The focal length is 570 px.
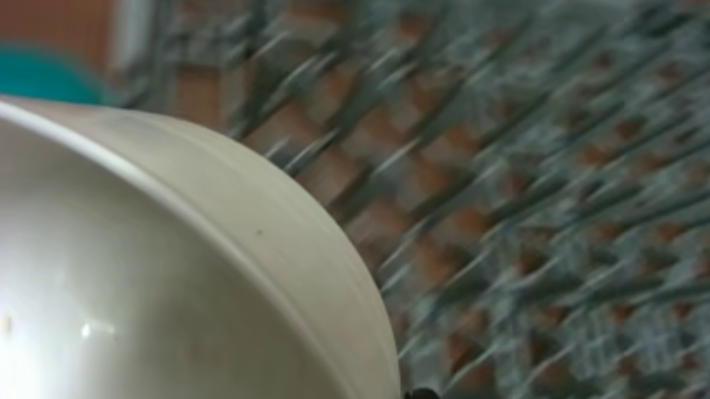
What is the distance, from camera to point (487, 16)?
0.394 meters

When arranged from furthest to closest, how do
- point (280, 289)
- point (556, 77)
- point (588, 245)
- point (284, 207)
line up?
point (556, 77), point (588, 245), point (284, 207), point (280, 289)

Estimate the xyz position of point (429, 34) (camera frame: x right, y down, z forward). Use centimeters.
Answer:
(5.1, -11.1, 38.0)

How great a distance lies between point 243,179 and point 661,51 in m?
0.438

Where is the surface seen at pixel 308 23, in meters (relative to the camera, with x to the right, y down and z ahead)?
(-0.028, -0.110, 0.359)

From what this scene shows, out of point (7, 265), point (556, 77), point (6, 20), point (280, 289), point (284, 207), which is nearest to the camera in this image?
point (280, 289)

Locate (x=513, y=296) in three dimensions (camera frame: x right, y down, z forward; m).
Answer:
(0.097, 0.059, 0.340)

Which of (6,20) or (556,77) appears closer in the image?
(6,20)

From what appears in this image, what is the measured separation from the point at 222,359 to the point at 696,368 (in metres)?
0.352

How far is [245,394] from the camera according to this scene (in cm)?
12.6

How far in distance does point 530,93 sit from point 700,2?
0.492 ft

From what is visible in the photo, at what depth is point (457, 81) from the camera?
380mm

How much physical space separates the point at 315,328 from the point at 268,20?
30.9 cm

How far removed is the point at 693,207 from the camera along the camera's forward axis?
15.78 inches

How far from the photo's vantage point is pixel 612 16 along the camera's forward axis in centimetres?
40.8

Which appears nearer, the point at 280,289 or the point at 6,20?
the point at 280,289

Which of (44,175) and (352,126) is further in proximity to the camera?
(352,126)

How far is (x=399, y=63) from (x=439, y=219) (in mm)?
106

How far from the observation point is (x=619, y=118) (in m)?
0.408

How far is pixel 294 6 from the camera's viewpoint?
0.358m

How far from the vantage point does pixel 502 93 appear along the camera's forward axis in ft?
1.268

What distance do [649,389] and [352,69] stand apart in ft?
0.907

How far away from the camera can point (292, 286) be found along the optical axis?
78 millimetres
